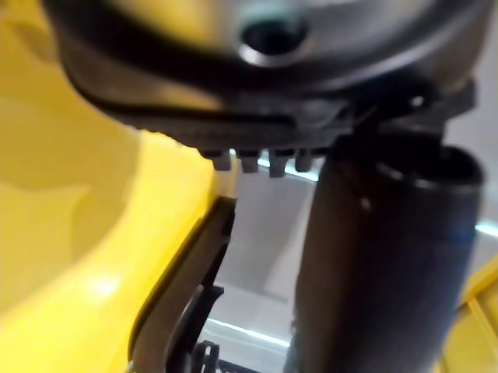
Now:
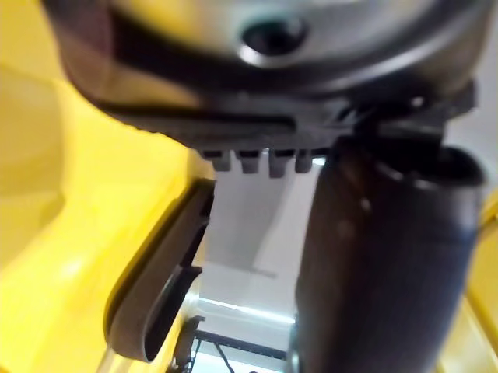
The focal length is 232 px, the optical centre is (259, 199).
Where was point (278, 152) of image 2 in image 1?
on the gripper
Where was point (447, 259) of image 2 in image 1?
on the gripper
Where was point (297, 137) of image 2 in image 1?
on the gripper
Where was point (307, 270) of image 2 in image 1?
on the gripper
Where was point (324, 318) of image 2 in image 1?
on the gripper
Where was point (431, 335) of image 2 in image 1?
on the gripper
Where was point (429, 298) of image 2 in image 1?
on the gripper
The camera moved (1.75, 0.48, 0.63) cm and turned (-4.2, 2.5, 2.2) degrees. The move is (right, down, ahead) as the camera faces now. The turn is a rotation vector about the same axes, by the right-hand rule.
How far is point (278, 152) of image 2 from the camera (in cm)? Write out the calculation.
In image 1: it moves with the camera, so can't triangulate
Depth ~ 9.3 cm
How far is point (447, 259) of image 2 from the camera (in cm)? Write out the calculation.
In image 1: it moves with the camera, so can't triangulate
Depth ~ 4.4 cm
